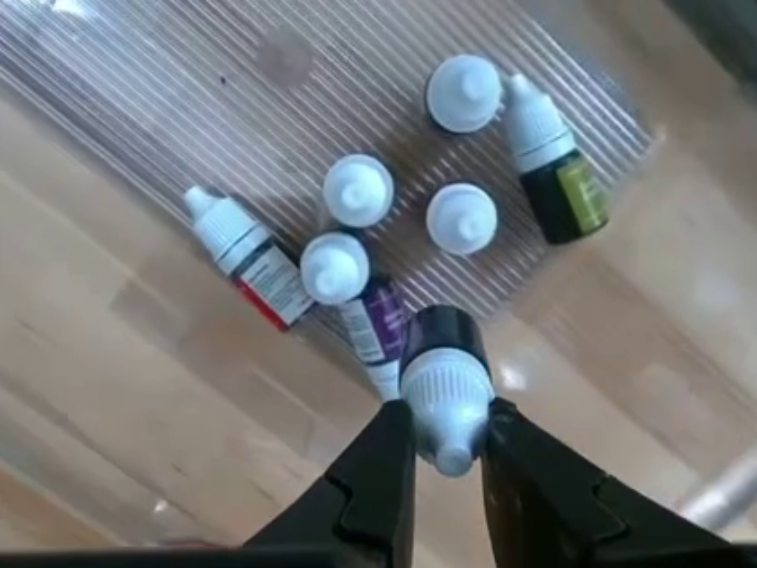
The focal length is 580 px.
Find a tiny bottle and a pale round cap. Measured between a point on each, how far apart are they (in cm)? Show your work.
Tiny bottle: pixel (360, 182), depth ≈ 14.4 cm
Pale round cap: pixel (464, 87), depth ≈ 14.3 cm
Gap in the image plane ≈ 3.5 cm
Depth gap = 14.4 - 14.3 = 0.1 cm
Distance = √(gap in the image plane² + depth gap²) = √(3.5² + 0.1²) = 3.5 cm
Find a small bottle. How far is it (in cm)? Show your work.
Pixel: (252, 261)
Edge pixels: (188, 190), (303, 314)
Size in the image = √((303 - 188)² + (314 - 190)²) = 169 px
True size ≈ 5.0 cm
Depth = focal length × true size / size in the image = 580 × 5.0 / 169 = 17.2 cm
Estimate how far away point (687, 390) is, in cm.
19.7
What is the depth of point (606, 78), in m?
0.171
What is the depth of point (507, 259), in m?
0.185
